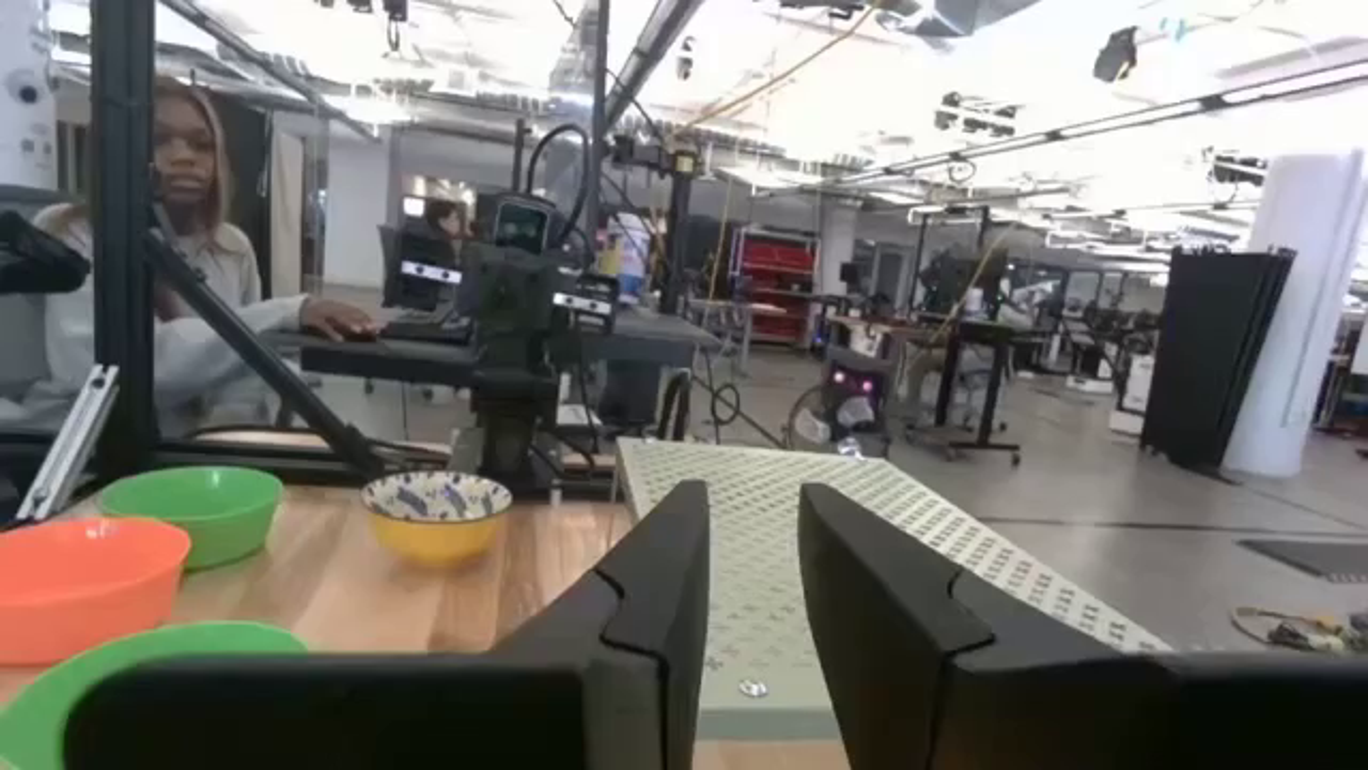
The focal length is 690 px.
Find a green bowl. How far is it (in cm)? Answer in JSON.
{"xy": [229, 527], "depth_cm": 51.8}
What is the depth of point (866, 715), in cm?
7.8
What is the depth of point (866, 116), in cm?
509.9
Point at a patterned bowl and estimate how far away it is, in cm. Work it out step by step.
Pixel: (462, 520)
Endpoints: (370, 518), (503, 518)
Size in the image = 503 - 370 = 133 px
True size ≈ 10.2 cm
Depth = focal length × true size / size in the image = 690 × 10.2 / 133 = 52.9 cm
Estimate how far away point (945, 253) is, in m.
5.179
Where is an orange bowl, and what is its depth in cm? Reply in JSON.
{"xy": [88, 567], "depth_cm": 46.7}
